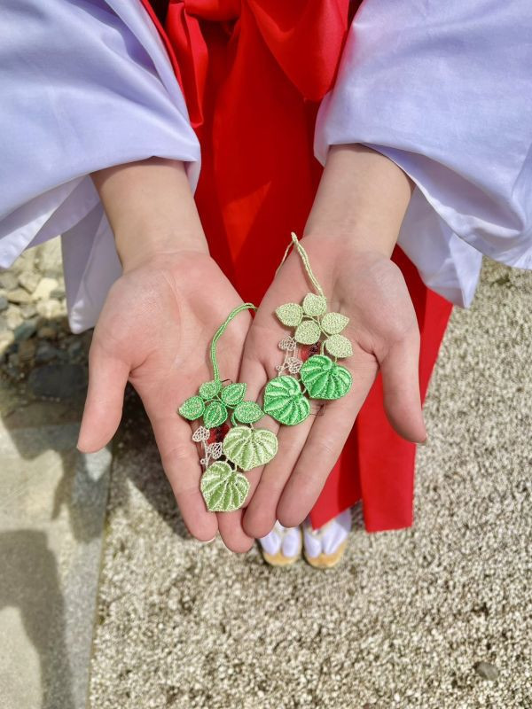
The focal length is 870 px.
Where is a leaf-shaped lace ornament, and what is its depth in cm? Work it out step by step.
Location: (234, 440)
Edges: (227, 510), (234, 308)
Apparent size = √((234 - 227)² + (510 - 308)²) = 202 px
True size ≈ 11.5 cm
Depth = focal length × true size / apparent size = 870 × 11.5 / 202 = 49.5 cm
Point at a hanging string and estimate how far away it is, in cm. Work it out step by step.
Location: (222, 331)
Edges: (215, 380), (242, 303)
Apparent size = √((242 - 215)² + (380 - 303)²) = 82 px
True size ≈ 4.7 cm
Depth = focal length × true size / apparent size = 870 × 4.7 / 82 = 49.9 cm
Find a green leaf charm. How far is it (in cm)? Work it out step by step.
Location: (249, 447)
Edges: (223, 447), (277, 447)
Apparent size = 277 - 223 = 54 px
True size ≈ 3.0 cm
Depth = focal length × true size / apparent size = 870 × 3.0 / 54 = 48.3 cm
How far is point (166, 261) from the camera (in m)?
0.499
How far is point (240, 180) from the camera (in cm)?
51.9
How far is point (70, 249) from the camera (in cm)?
58.7
